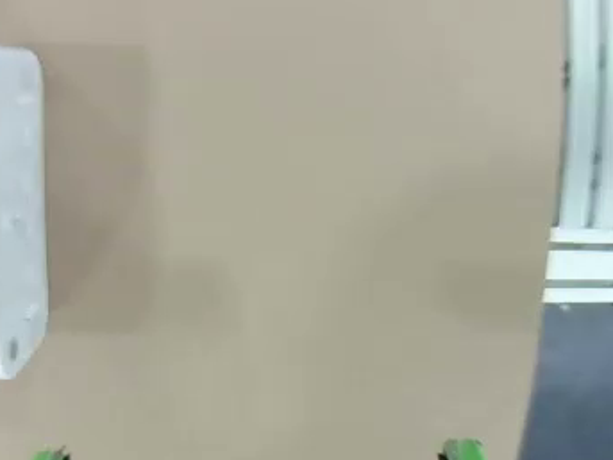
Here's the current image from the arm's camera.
Input: Depth to the point at column 404, row 8, please. Measure in mm.
Output: 280
Input: The point at column 372, row 340 is how far from the camera (mm)?
Output: 314
Input: how far apart the point at column 404, row 8 and the point at column 408, row 335
Measure in mm.
Output: 156
Input: Camera distance of the point at column 485, row 426 (mm)?
Output: 329
Input: How far from the point at column 485, row 426 is the point at column 133, row 127 (mm)?
Output: 235
Input: i need the depth for the point at column 351, row 319
Measure in mm.
Output: 311
Input: If you measured straight from the point at column 372, row 340 to the point at column 351, row 319 with a ruler, what would you get (mm)?
Output: 16
Input: depth of the point at column 133, row 127
Measure in mm.
Output: 282
